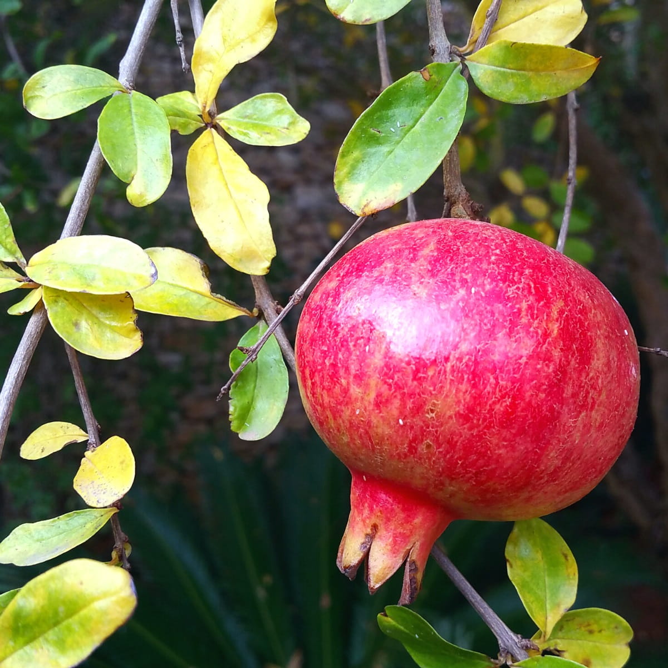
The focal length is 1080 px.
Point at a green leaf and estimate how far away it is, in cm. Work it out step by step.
Pixel: (401, 139)
Edge pixels: (346, 207), (460, 65)
Span in pixels = √((460 - 346)² + (207 - 65)²) = 182 px
Actual span ≈ 4.6 cm
Depth = focal length × actual span / span in pixels = 1080 × 4.6 / 182 = 27.3 cm
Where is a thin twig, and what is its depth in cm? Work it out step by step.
Pixel: (290, 305)
Edge pixels: (216, 400), (362, 216)
Span in pixels = √((362 - 216)² + (400 - 216)²) = 235 px
Actual span ≈ 6.2 cm
Depth = focal length × actual span / span in pixels = 1080 × 6.2 / 235 = 28.5 cm
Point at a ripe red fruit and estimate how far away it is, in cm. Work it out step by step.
Pixel: (461, 385)
Edge pixels: (338, 564), (575, 265)
Span in pixels = √((575 - 338)² + (564 - 265)²) = 382 px
Actual span ≈ 9.3 cm
Depth = focal length × actual span / span in pixels = 1080 × 9.3 / 382 = 26.3 cm
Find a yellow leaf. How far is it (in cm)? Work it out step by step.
Pixel: (230, 205)
Edge pixels: (200, 136), (259, 273)
Span in pixels = √((259 - 200)² + (273 - 136)²) = 149 px
Actual span ≈ 4.0 cm
Depth = focal length × actual span / span in pixels = 1080 × 4.0 / 149 = 29.0 cm
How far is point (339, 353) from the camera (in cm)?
26.6
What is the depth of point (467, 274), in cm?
26.0
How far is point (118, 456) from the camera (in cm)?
28.0
